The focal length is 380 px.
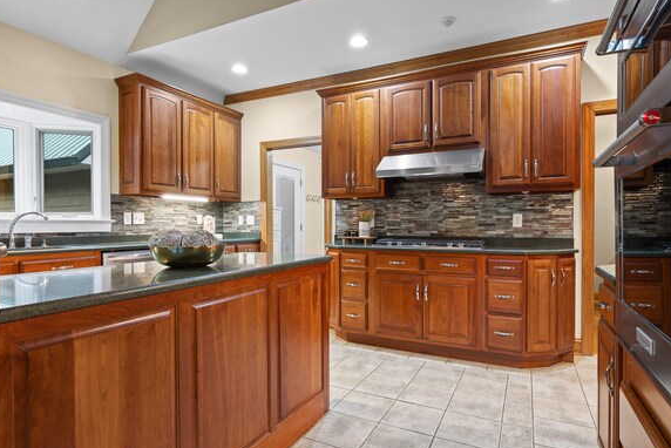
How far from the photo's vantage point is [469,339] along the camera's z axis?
10.0 ft

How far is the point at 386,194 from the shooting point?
3824 millimetres

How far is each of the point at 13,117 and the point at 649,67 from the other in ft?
14.1

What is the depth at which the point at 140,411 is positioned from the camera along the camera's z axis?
1.20m

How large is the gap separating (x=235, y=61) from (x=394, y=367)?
3322mm

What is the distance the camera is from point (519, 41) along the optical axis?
11.0ft

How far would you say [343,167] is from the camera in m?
3.88

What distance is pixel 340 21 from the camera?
314cm

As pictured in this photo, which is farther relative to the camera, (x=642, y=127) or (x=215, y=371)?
(x=215, y=371)

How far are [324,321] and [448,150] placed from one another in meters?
2.01

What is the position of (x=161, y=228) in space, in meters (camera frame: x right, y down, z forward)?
(-1.97, 0.05, 4.36)

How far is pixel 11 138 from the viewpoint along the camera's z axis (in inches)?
133

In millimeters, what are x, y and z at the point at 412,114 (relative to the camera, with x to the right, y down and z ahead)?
(719, -1022, 3548)

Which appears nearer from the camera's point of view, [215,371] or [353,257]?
[215,371]

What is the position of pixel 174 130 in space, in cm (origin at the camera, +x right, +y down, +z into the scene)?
(-170, -99, 409)

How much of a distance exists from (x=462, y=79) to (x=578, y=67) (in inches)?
34.4

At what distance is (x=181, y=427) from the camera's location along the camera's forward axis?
133cm

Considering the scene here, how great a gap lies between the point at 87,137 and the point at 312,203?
12.4 feet

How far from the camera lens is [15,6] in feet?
9.90

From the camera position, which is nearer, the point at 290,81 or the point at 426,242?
the point at 426,242

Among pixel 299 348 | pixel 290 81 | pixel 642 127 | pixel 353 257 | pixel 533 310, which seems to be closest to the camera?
pixel 642 127

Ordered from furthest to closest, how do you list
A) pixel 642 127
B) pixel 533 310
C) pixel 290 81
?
pixel 290 81 > pixel 533 310 > pixel 642 127

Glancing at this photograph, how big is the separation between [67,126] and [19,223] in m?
0.99
